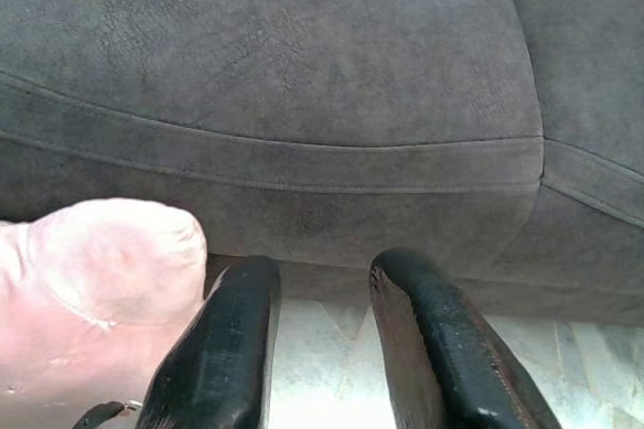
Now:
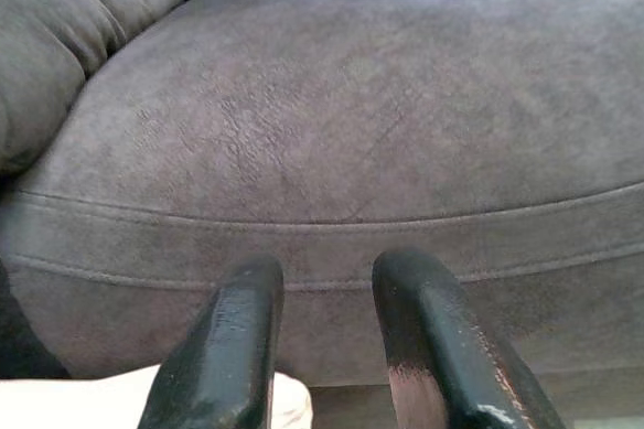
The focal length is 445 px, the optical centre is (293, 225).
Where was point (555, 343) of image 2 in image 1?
[333, 244]
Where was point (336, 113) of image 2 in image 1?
[198, 35]
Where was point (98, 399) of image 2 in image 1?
out of view
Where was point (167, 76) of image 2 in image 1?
out of view
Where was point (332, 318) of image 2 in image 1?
[169, 195]
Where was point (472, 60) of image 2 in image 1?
[318, 18]
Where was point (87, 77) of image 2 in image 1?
out of view
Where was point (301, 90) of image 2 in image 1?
[174, 6]
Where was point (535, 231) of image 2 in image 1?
[325, 163]
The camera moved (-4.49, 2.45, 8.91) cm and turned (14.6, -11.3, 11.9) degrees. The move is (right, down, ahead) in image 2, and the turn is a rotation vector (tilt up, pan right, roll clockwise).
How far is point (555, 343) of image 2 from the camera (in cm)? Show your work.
In image 1: (333, 244)
Lens distortion: small
Without the rotation = (333, 244) rotated by (-14.6, 11.3, -11.9) degrees = (444, 345)
Disparity in x = 444 - 555 = -111 px
Pixels from centre = 444 - 293 = 151 px
Depth = (focal length × move right - pixels from centre × move ahead) / disparity = (445 × (-4.49) - 151 × 8.91) / (-111) = (-1998.05 - 1345.41) / (-111) = -3343.46 / (-111) = 30.1 cm
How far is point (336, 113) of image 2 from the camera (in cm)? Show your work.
In image 1: (198, 35)
Lens distortion: small
Without the rotation = (198, 35) rotated by (-14.6, 11.3, -11.9) degrees = (268, 173)
Disparity in x = 268 - 336 = -68 px
Pixels from centre = 268 - 293 = -25 px
Depth = (focal length × move right - pixels from centre × move ahead) / disparity = (445 × (-4.49) - (-25) × 8.91) / (-68) = (-1998.05 - (-222.75)) / (-68) = -1775.3 / (-68) = 26.1 cm
